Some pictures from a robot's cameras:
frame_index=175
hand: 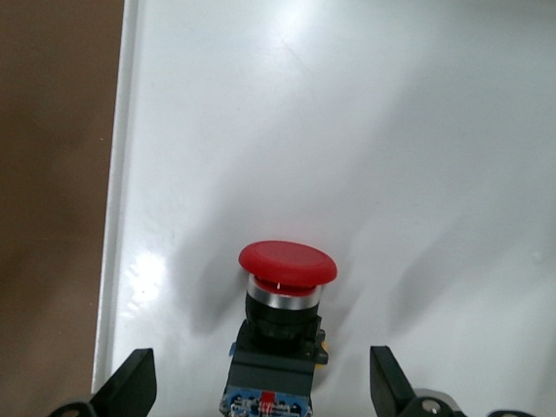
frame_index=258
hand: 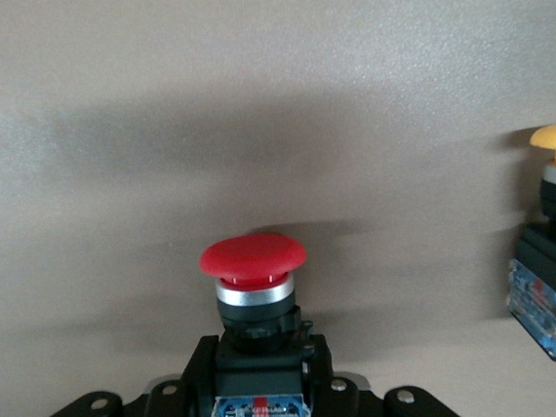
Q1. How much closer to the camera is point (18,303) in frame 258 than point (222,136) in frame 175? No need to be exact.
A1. 0.05m

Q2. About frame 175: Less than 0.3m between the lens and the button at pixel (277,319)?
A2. yep

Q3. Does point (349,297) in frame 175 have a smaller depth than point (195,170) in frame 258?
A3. nope

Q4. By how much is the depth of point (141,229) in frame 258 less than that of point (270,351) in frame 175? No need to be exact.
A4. 0.04m

